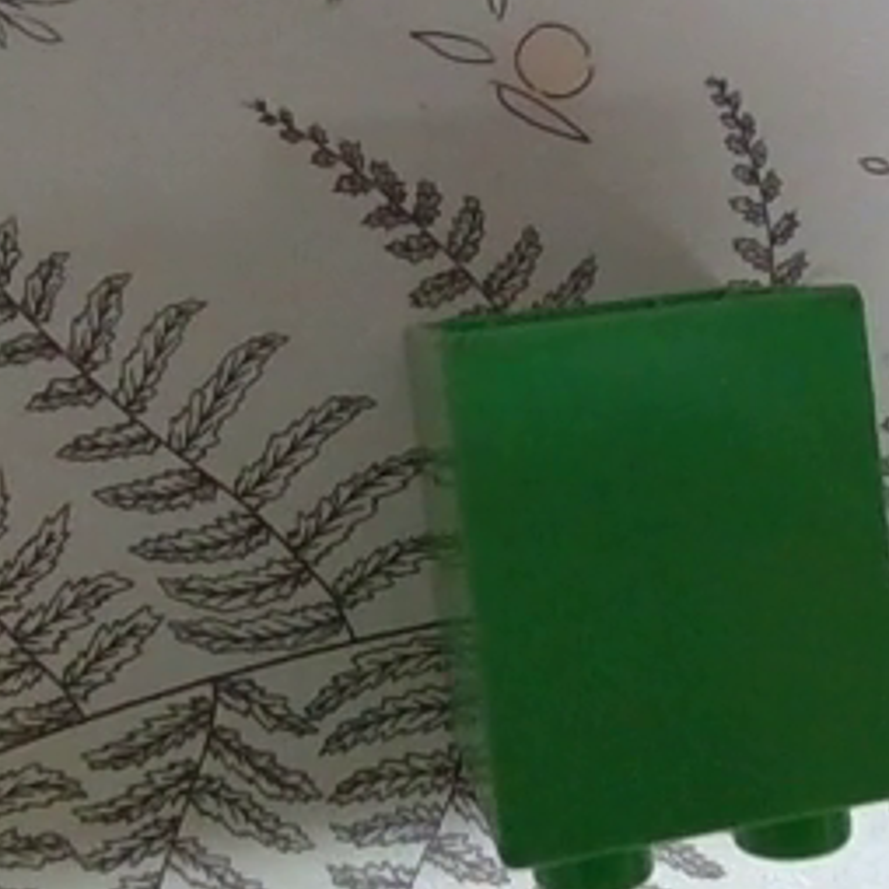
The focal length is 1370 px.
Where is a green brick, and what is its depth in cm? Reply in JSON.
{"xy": [673, 586], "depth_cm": 9.8}
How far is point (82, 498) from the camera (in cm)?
12.2
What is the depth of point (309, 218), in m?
0.126
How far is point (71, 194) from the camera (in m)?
0.123
